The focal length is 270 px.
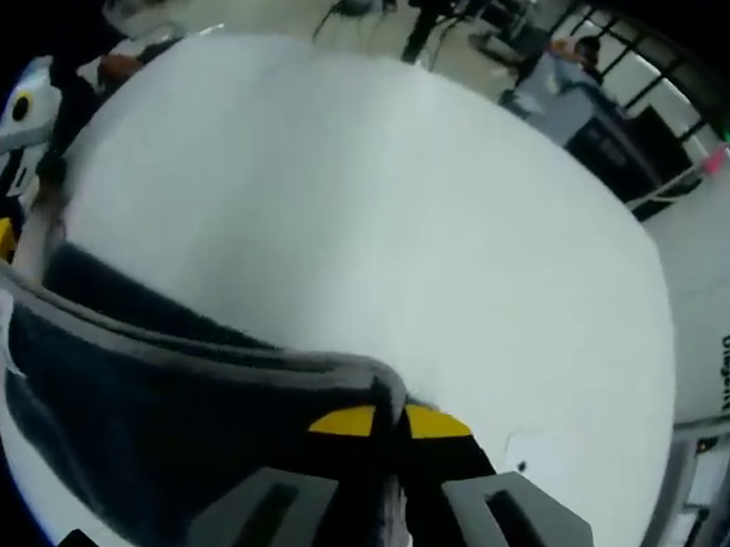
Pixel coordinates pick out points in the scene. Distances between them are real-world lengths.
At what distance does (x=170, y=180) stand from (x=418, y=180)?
0.216 meters

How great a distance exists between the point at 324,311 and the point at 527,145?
14.57 inches

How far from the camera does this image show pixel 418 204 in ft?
0.717

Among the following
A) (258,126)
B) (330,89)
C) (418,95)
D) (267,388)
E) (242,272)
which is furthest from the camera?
(418,95)

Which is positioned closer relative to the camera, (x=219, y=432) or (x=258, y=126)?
(x=219, y=432)

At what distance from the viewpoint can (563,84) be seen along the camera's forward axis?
47.93 inches

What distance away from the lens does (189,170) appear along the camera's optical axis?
18.1cm

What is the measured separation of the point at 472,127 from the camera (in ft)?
0.949

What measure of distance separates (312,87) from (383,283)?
0.233 metres

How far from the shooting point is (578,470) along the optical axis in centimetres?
16.3

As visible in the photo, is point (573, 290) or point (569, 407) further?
point (573, 290)

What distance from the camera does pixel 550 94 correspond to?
137.1cm

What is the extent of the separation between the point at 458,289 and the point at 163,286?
0.214 metres

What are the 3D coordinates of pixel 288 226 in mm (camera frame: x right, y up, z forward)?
(-54, 33, 185)

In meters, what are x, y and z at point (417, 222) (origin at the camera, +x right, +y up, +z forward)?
(0.041, 0.040, 0.212)

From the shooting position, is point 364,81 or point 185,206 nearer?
point 185,206

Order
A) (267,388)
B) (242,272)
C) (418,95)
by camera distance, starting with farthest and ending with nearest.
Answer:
(418,95) > (242,272) > (267,388)

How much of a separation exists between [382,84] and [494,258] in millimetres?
249

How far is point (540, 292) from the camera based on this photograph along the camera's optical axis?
0.728 feet

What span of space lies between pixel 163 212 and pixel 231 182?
60 millimetres

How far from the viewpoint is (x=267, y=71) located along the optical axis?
24.7cm

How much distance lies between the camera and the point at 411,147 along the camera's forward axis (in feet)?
0.800

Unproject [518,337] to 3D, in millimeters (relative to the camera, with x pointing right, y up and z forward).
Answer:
(128, -53, 199)
